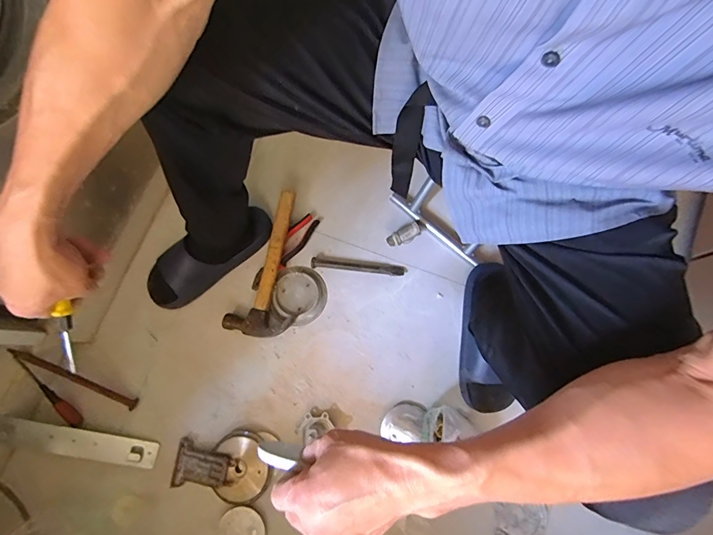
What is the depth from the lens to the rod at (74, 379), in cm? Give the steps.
Edge pixels: (7, 350), (136, 405)
Physical span across the line of sight ≈ 26.6 cm
Span in the image = √((136 - 7)² + (405 - 350)²) = 140 px
Focal length ≈ 390 px
Depth = focal length × physical span / span in the image = 390 × 26.6 / 140 = 74.1 cm
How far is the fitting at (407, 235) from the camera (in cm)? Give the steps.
Edge pixels: (389, 246), (421, 223)
Physical span across the line of sight ≈ 8.1 cm
Span in the image = √((421 - 389)² + (246 - 223)²) = 39 px
Depth = focal length × physical span / span in the image = 390 × 8.1 / 39 = 81.0 cm
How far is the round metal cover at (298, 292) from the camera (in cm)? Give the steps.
Edge pixels: (298, 266), (298, 326)
Physical span across the line of sight ≈ 12.3 cm
Span in the image = 326 - 266 = 60 px
Depth = focal length × physical span / span in the image = 390 × 12.3 / 60 = 80.0 cm
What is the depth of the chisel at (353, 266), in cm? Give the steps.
Edge pixels: (311, 260), (406, 270)
Physical span across the line of sight ≈ 19.7 cm
Span in the image = √((406 - 311)² + (270 - 260)²) = 96 px
Depth = focal length × physical span / span in the image = 390 × 19.7 / 96 = 80.0 cm
